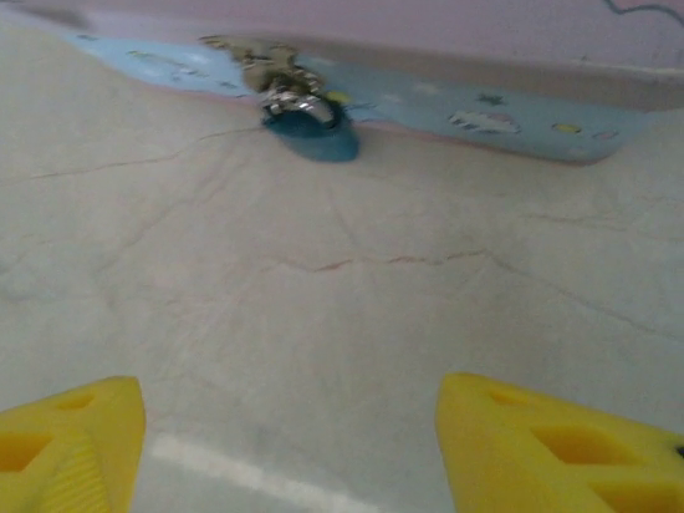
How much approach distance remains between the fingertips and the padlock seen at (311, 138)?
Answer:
2.6 in
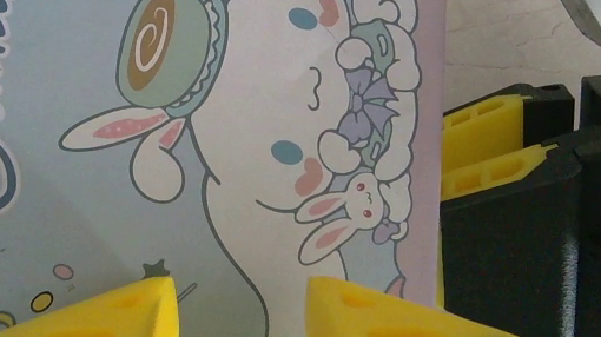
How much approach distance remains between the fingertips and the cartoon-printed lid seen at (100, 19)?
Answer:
1.2 in
